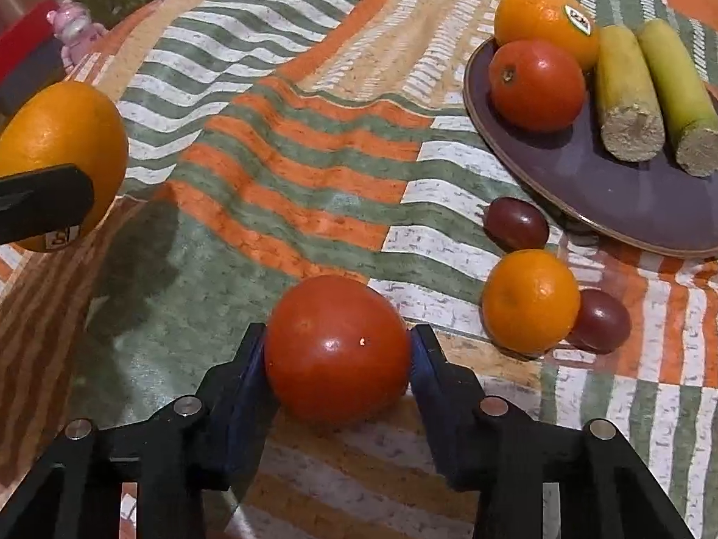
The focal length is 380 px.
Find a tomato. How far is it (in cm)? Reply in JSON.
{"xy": [335, 350], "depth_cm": 9.3}
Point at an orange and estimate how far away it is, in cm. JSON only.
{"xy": [531, 297], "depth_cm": 10.2}
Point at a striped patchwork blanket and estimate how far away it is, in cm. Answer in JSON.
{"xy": [302, 135], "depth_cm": 19.9}
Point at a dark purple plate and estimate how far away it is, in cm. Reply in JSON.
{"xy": [653, 207], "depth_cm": 13.4}
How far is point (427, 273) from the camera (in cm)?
13.8
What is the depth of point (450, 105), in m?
0.187
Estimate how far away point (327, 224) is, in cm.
16.5
